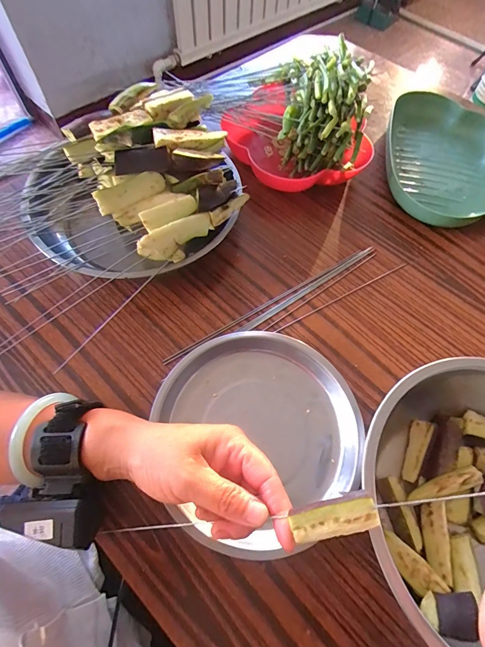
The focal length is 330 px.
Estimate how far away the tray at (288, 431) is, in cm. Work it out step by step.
Edges: (256, 331), (256, 561)
Real size ≈ 21.0 cm
Size in pixels = 561 - 331 = 230 px
Distance from the camera = focal length × real size / size in pixels = 330 × 21.0 / 230 = 30.1 cm
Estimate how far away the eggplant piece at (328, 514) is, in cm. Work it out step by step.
Edges: (291, 531), (377, 506)
Real size ≈ 5.3 cm
Size in pixels = √((377 - 291)² + (531 - 506)²) = 90 px
Distance from the camera = focal length × real size / size in pixels = 330 × 5.3 / 90 = 19.4 cm
